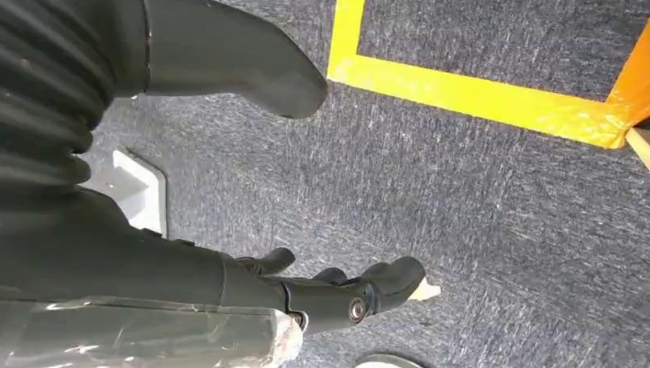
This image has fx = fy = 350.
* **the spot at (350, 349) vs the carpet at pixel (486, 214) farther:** the spot at (350, 349)
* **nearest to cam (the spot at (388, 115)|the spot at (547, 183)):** the spot at (547, 183)
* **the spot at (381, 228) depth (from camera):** 73.2 centimeters
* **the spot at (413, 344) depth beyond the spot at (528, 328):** 15.1 centimeters
